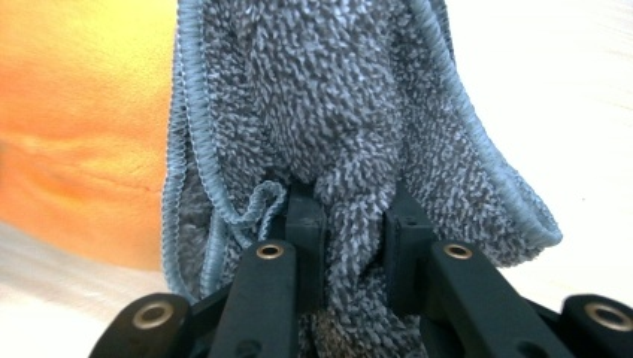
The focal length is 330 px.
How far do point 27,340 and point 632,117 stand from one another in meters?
0.361

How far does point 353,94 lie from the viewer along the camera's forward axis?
0.078m

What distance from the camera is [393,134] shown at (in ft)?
0.277

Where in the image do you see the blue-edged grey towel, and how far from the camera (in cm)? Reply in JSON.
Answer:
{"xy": [336, 96], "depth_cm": 7.7}

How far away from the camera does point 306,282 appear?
0.247ft

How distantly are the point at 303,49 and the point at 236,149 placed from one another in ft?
0.098

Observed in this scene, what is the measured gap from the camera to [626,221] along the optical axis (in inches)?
7.10

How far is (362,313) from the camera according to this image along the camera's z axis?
0.254ft

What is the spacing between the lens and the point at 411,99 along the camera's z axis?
0.096 meters

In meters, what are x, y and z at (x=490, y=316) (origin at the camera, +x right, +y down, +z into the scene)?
(0.028, 0.022, 0.051)

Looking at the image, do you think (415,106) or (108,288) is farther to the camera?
(108,288)

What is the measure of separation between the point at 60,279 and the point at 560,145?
28.5 cm

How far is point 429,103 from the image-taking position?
94mm

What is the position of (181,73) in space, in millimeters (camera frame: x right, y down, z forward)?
(-33, -26, 79)

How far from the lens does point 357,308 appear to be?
7.8 cm

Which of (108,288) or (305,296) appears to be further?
(108,288)

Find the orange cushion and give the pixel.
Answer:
(67, 112)

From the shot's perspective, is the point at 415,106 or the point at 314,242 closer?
the point at 314,242

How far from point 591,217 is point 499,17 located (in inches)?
6.86
